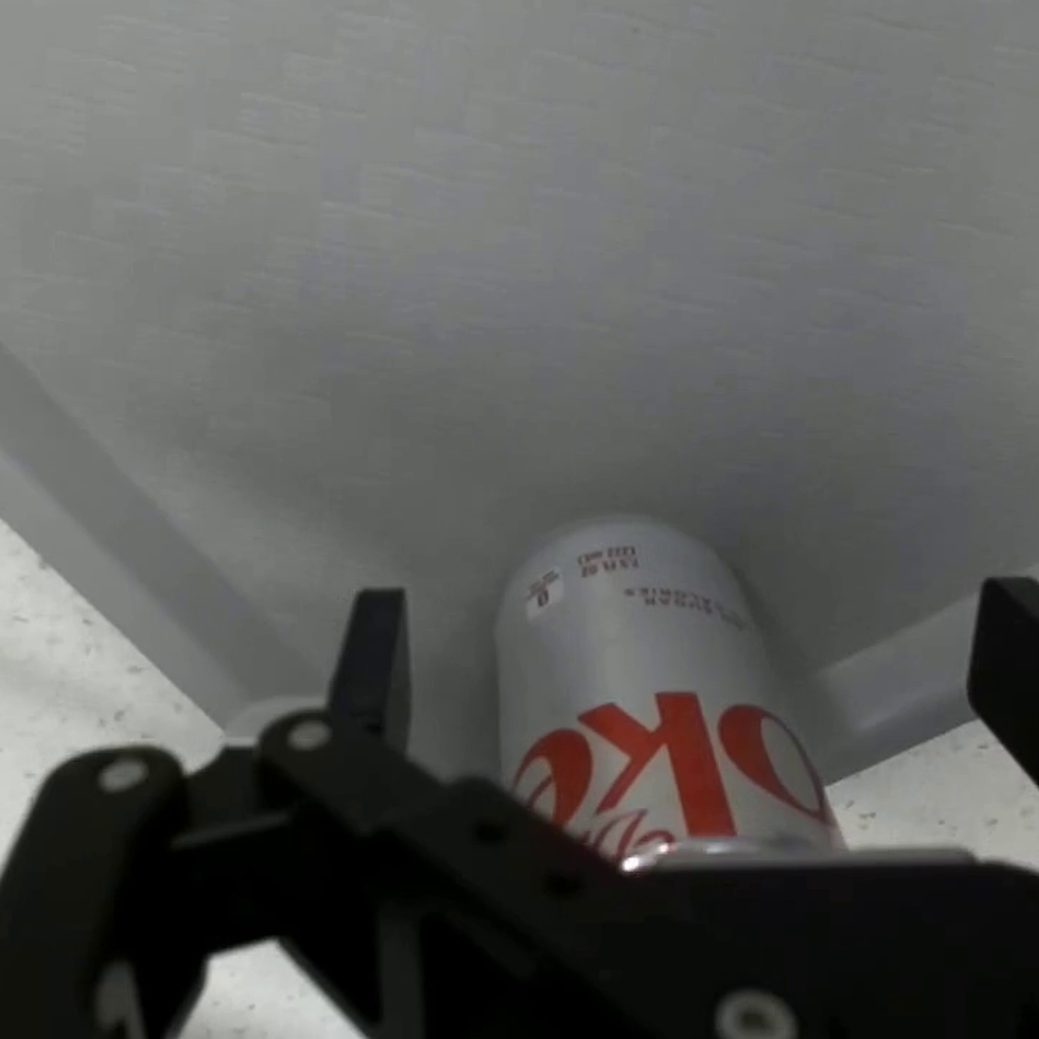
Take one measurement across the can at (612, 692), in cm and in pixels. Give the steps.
True span ~ 5.2 cm
Endpoints: (500, 702), (775, 679)
Apparent span = sqrt((775 - 500)**2 + (702 - 679)**2) = 276 px
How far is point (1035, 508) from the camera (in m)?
0.23
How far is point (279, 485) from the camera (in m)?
0.23
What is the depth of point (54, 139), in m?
0.19
